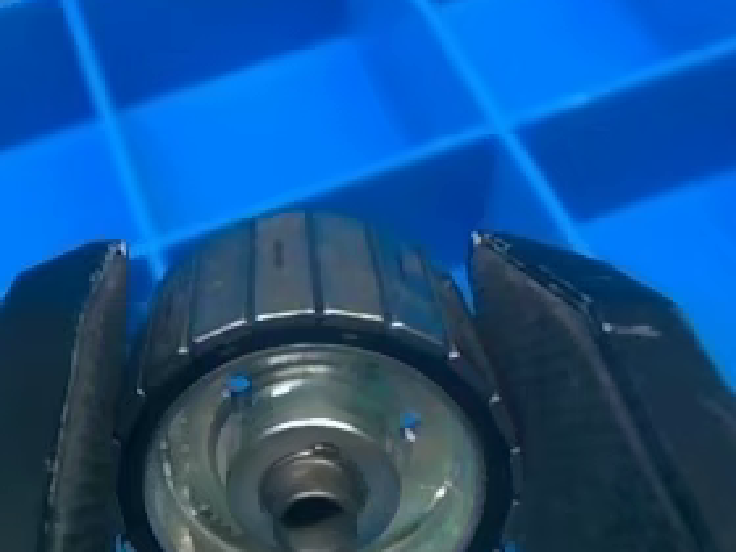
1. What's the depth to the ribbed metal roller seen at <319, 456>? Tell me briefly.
89 millimetres from the camera.
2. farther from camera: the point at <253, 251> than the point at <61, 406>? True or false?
true
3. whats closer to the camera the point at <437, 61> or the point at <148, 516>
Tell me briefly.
the point at <148, 516>
